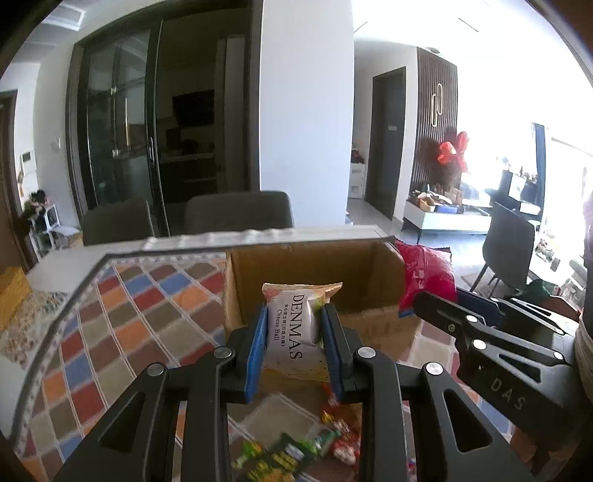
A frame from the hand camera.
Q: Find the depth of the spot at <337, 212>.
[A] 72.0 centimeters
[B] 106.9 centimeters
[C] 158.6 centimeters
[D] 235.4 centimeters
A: [C] 158.6 centimeters
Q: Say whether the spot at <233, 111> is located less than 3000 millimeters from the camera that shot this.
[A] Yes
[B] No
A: [A] Yes
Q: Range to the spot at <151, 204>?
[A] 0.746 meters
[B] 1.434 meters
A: [B] 1.434 meters
